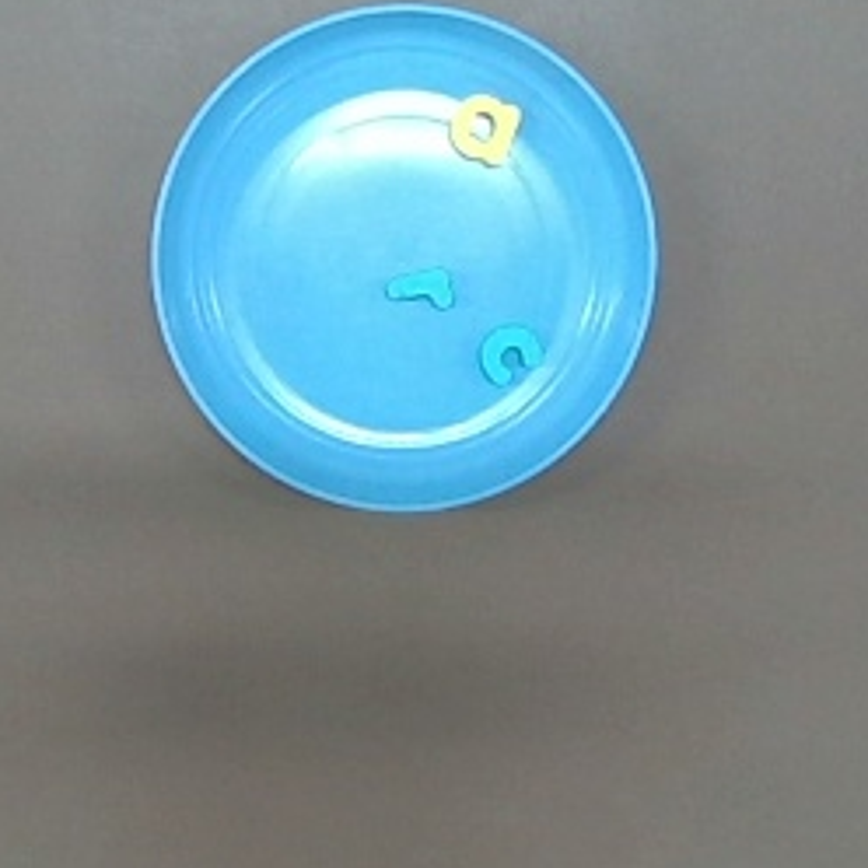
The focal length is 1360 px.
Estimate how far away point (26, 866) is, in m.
0.61
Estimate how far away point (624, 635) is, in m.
0.59
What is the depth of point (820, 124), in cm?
54.0
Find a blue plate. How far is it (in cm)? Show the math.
Location: (404, 246)
Edges: (155, 259), (656, 259)
Size in the image = 656 - 155 = 501 px
Actual size ~ 19.6 cm
Depth = focal length * actual size / size in the image = 1360 * 19.6 / 501 = 53.2 cm
